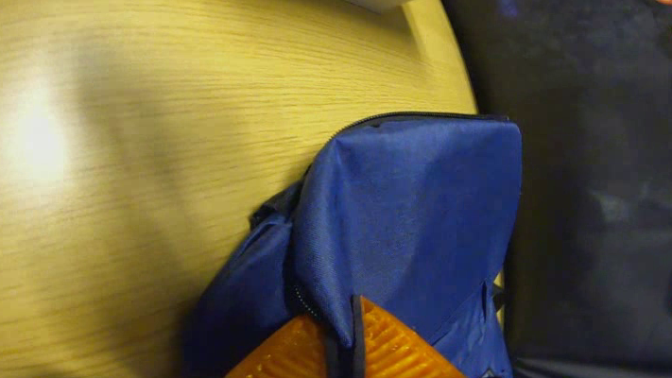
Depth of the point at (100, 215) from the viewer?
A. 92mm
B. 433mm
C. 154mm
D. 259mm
A. 92mm
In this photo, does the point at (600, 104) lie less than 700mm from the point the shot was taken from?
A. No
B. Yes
B. Yes
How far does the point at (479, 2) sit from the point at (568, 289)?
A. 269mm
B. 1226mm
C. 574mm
C. 574mm
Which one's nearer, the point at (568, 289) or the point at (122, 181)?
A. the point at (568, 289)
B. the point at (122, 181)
B. the point at (122, 181)
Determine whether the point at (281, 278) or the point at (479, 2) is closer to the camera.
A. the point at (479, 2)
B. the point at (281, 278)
B. the point at (281, 278)
